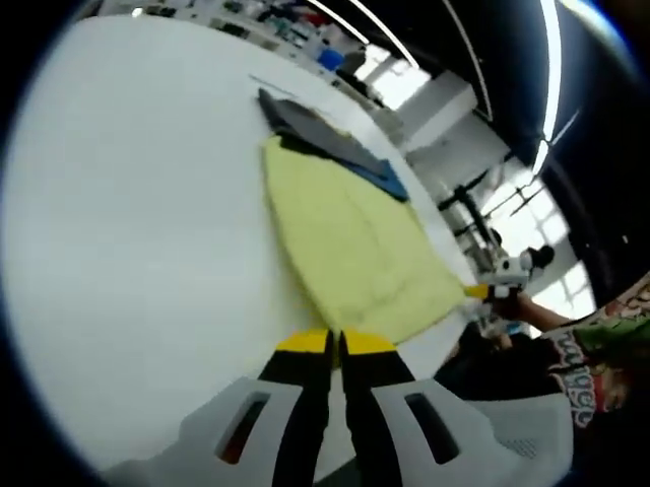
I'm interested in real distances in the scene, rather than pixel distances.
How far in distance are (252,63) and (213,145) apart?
1.491 feet

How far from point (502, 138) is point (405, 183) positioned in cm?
465.1

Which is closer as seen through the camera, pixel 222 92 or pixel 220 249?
pixel 220 249

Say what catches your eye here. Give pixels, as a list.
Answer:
- broad white table (132, 204)

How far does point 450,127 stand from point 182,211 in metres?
4.859

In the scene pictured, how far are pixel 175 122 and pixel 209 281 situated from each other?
0.537 feet

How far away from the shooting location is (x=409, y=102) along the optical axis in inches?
140.57

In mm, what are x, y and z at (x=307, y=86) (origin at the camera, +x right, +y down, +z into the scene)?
(-84, -483, 558)

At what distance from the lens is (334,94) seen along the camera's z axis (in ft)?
2.590

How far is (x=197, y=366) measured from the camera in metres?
0.077

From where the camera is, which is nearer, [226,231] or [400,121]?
[226,231]

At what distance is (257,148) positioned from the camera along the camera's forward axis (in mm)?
210

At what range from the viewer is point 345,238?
0.210m

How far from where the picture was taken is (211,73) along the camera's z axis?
238mm

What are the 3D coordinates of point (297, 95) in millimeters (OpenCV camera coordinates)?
(-87, -338, 424)

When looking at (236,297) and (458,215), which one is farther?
(458,215)

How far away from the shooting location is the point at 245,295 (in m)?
0.120

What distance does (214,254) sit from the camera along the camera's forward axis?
12.0cm
